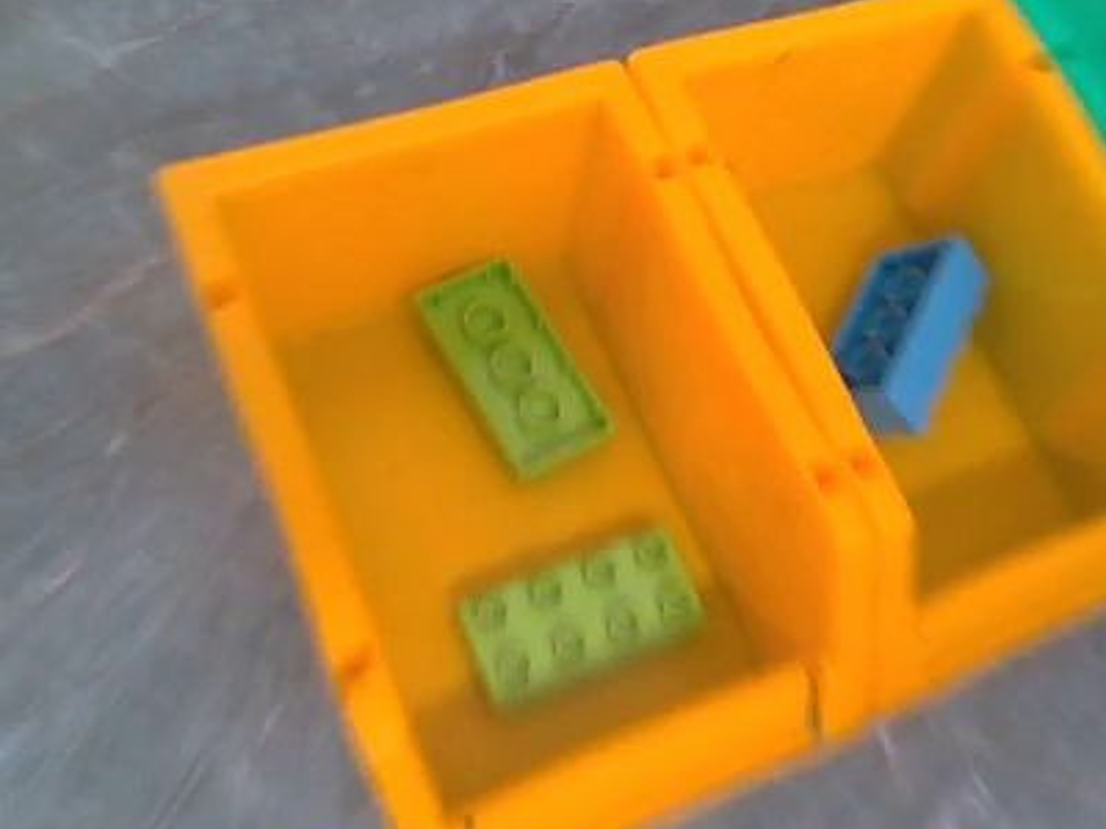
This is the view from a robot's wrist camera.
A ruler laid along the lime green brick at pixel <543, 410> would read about 6.4 cm.
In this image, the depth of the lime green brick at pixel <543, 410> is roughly 31.5 cm.
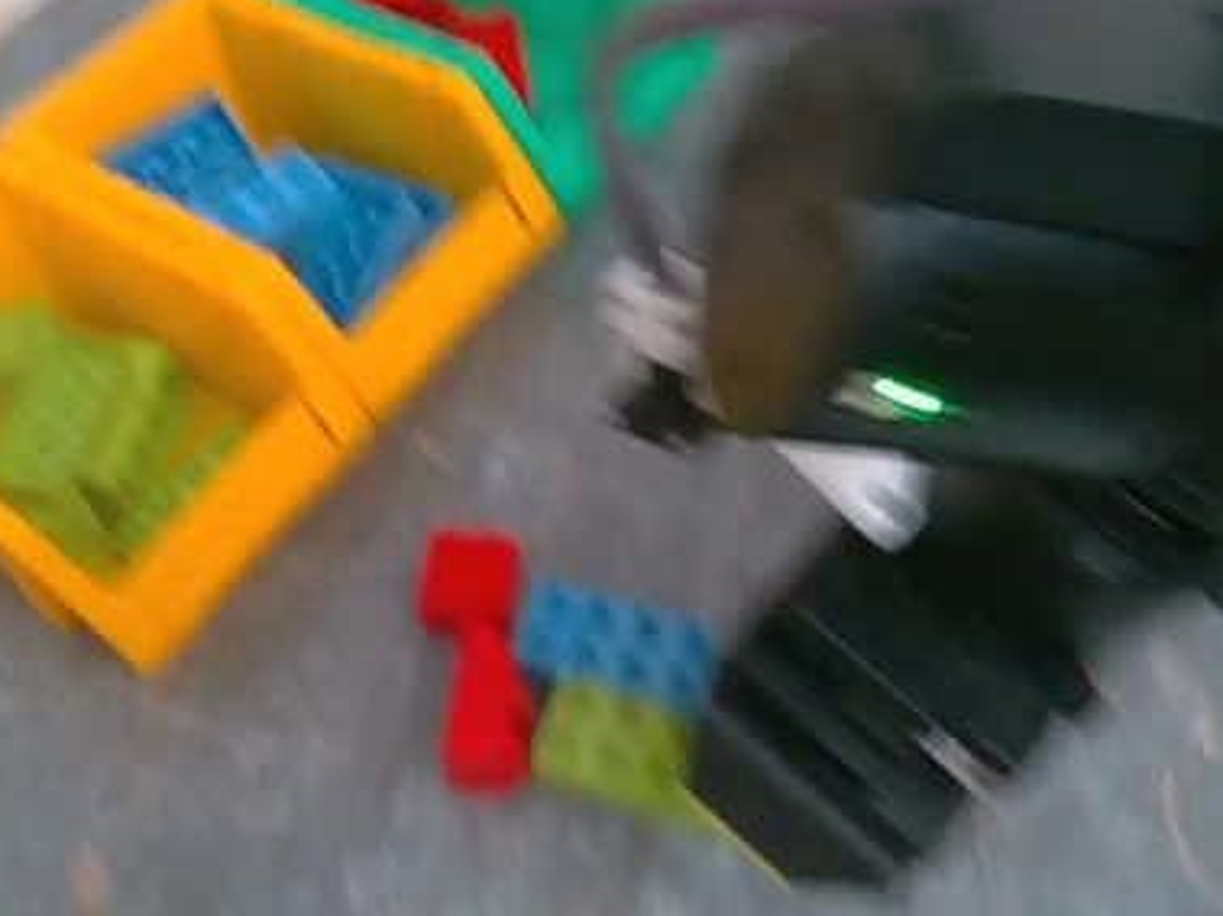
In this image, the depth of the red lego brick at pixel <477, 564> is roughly 43.4 cm.
